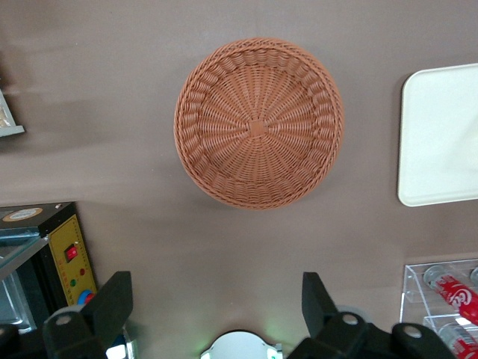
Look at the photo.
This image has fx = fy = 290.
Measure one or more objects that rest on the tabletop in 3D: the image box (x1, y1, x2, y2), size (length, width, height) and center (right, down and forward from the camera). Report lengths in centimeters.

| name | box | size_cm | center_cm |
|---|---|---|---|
| round wicker basket | [174, 38, 344, 209] | [28.3, 27.9, 6.0] | [3.2, -9.1, 52.5] |

